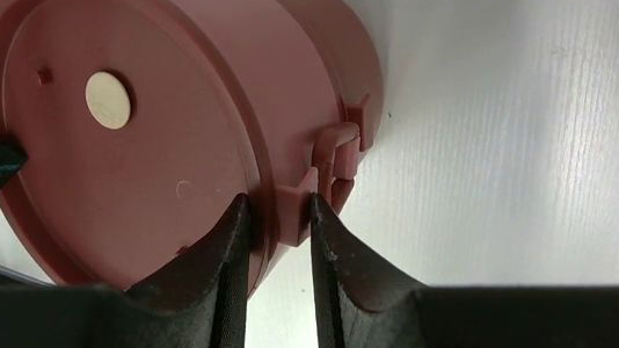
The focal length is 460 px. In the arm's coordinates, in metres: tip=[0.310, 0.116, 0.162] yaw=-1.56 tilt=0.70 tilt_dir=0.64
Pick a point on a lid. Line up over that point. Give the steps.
Lid: pixel (90, 71)
Where the gripper would land: (279, 206)
Offset right in the image ≈ -0.074 m
Offset up in the image ≈ 0.040 m
Image right, in the arm's axes = (cos(yaw), sin(yaw)) = (cos(-1.56), sin(-1.56)) = (0.011, -1.000)
Image up, in the arm's axes = (-sin(yaw), cos(yaw)) = (1.000, 0.011)
Move = offset right * image right + offset up * image up = -0.074 * (0.011, -1.000) + 0.040 * (1.000, 0.011) = (0.039, 0.074) m
Target = tip + move = (0.310, 0.116) + (0.039, 0.074) = (0.349, 0.190) m
Distance to move = sqrt(0.039^2 + 0.074^2) = 0.084 m
Lined up before moving (within 0.02 m)? 0.084 >= 0.02, so no
